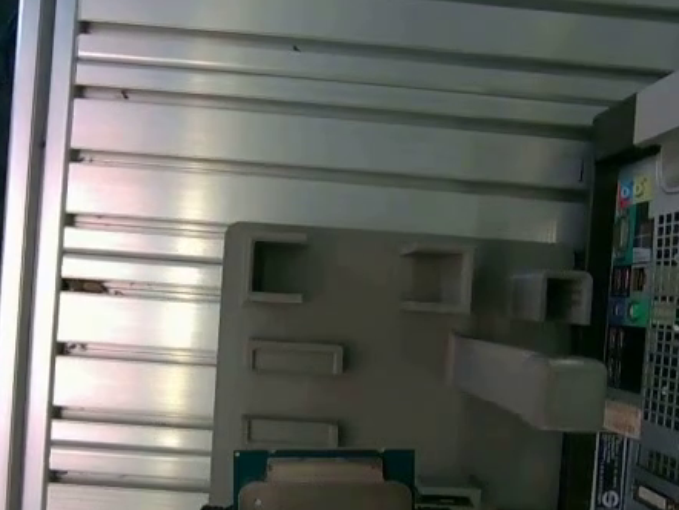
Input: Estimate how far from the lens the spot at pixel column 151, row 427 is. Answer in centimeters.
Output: 35.8
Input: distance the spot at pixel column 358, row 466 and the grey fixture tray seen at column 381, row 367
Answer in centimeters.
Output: 22.3
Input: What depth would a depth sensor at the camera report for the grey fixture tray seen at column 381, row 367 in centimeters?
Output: 37.0
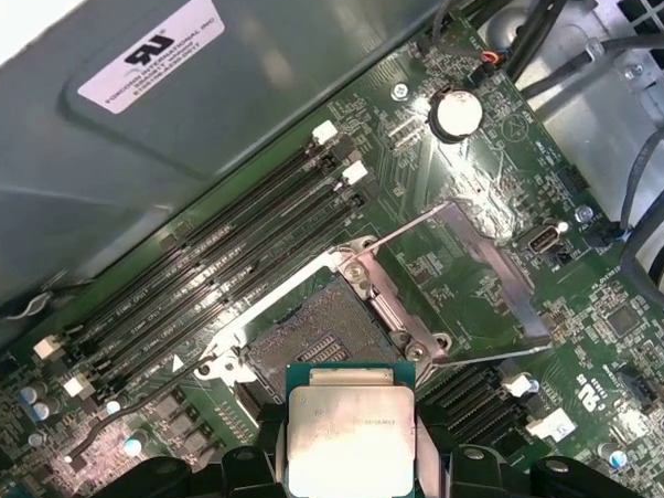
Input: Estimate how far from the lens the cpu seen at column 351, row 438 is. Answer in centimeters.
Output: 14.1
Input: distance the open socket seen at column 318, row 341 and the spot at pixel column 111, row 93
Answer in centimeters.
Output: 13.9
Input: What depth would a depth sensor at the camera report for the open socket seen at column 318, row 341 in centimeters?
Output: 19.9
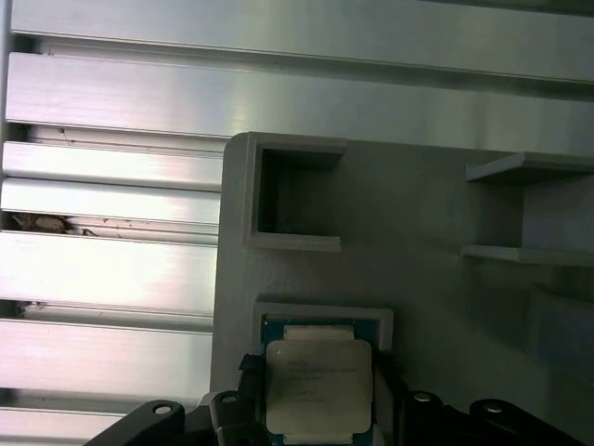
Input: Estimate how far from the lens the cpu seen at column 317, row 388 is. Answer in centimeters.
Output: 14.1
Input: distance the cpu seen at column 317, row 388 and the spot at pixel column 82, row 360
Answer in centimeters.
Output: 10.8
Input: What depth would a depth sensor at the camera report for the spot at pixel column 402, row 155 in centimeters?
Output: 16.1
